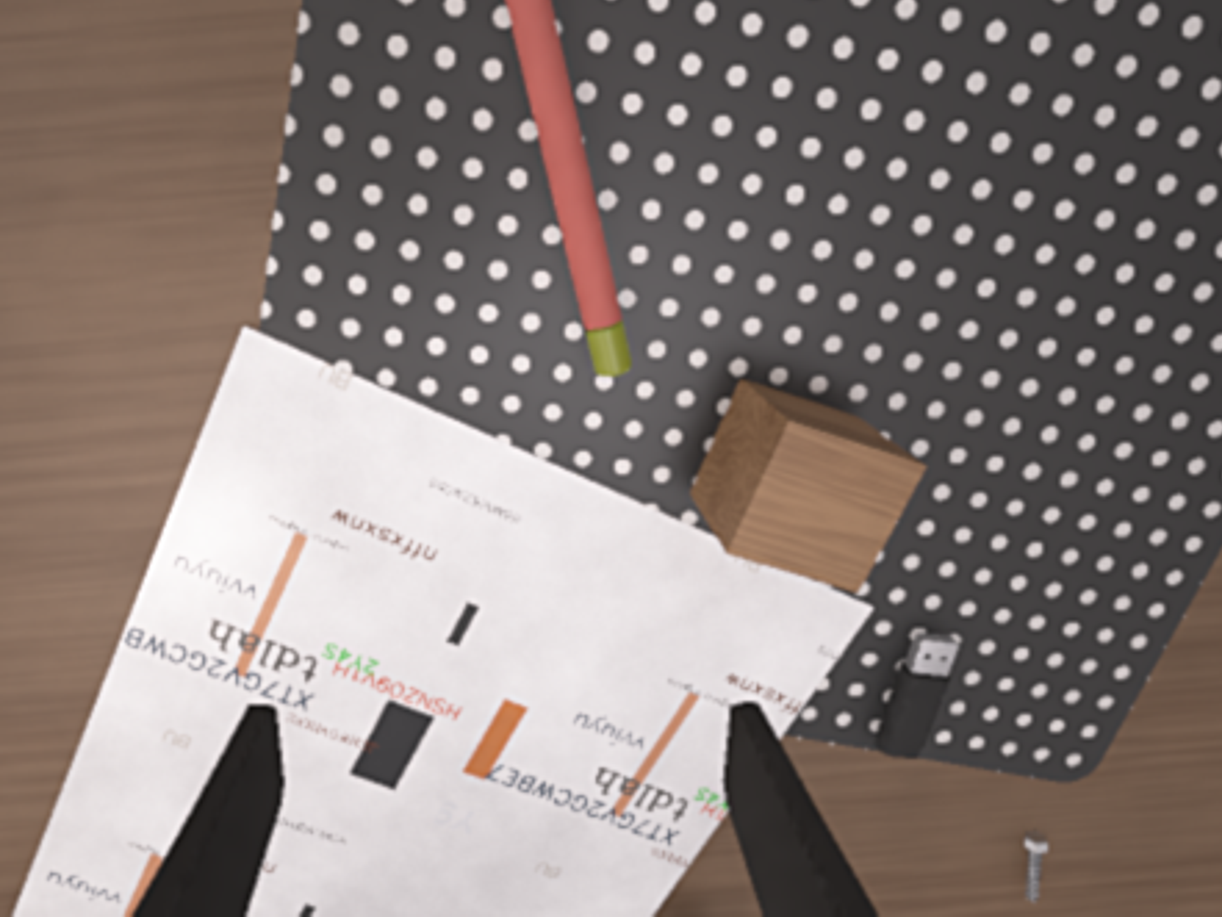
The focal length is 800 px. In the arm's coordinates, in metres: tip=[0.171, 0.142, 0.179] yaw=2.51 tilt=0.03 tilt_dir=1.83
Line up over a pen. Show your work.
Pen: at (561, 139)
Going straight down, the gripper lands at: (488, 368)
Offset right in the image ≈ 0.018 m
Offset up in the image ≈ 0.060 m
Image right, in the arm's axes = (cos(yaw), sin(yaw)) = (cos(2.51), sin(2.51)) = (-0.807, 0.590)
Image up, in the arm's axes = (-sin(yaw), cos(yaw)) = (-0.590, -0.807)
Move = offset right * image right + offset up * image up = 0.018 * (-0.807, 0.590) + 0.060 * (-0.590, -0.807) = (-0.050, -0.038) m
Goal = tip + move = (0.171, 0.142) + (-0.050, -0.038) = (0.121, 0.104) m
Length of the move = sqrt((-0.050)^2 + (-0.038)^2) = 0.063 m
Lined up already (within 0.02 m)? 0.063 >= 0.02, so no
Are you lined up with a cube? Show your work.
Cube: at (802, 486)
Going straight down, the gripper lands at: (488, 368)
Offset right in the image ≈ 0.077 m
Offset up in the image ≈ -0.021 m
Image right, in the arm's axes = (cos(yaw), sin(yaw)) = (cos(2.51), sin(2.51)) = (-0.807, 0.590)
Image up, in the arm's axes = (-sin(yaw), cos(yaw)) = (-0.590, -0.807)
Move = offset right * image right + offset up * image up = 0.077 * (-0.807, 0.590) + (-0.021) * (-0.590, -0.807) = (-0.050, 0.062) m
Goal = tip + move = (0.171, 0.142) + (-0.050, 0.062) = (0.121, 0.204) m
Length of the move = sqrt((-0.050)^2 + 0.062^2) = 0.080 m
Lined up (within 0.02 m)? 0.080 >= 0.02, so no
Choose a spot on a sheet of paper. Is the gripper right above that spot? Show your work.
Sheet of paper: at (425, 669)
Going straight down, the gripper lands at: (488, 368)
Offset right in the image ≈ -0.021 m
Offset up in the image ≈ -0.100 m
Image right, in the arm's axes = (cos(yaw), sin(yaw)) = (cos(2.51), sin(2.51)) = (-0.807, 0.590)
Image up, in the arm's axes = (-sin(yaw), cos(yaw)) = (-0.590, -0.807)
Move = offset right * image right + offset up * image up = -0.021 * (-0.807, 0.590) + (-0.100) * (-0.590, -0.807) = (0.076, 0.068) m
Goal = tip + move = (0.171, 0.142) + (0.076, 0.068) = (0.247, 0.210) m
Length of the move = sqrt(0.076^2 + 0.068^2) = 0.102 m
Lined up (within 0.02 m)? 0.102 >= 0.02, so no
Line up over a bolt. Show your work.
Bolt: at (1034, 862)
Going straight down, the gripper lands at: (488, 368)
Offset right in the image ≈ 0.194 m
Offset up in the image ≈ -0.183 m
Image right, in the arm's axes = (cos(yaw), sin(yaw)) = (cos(2.51), sin(2.51)) = (-0.807, 0.590)
Image up, in the arm's axes = (-sin(yaw), cos(yaw)) = (-0.590, -0.807)
Move = offset right * image right + offset up * image up = 0.194 * (-0.807, 0.590) + (-0.183) * (-0.590, -0.807) = (-0.049, 0.262) m
Goal = tip + move = (0.171, 0.142) + (-0.049, 0.262) = (0.122, 0.404) m
Length of the move = sqrt((-0.049)^2 + 0.262^2) = 0.267 m
Lined up already (within 0.02 m)? 0.267 >= 0.02, so no
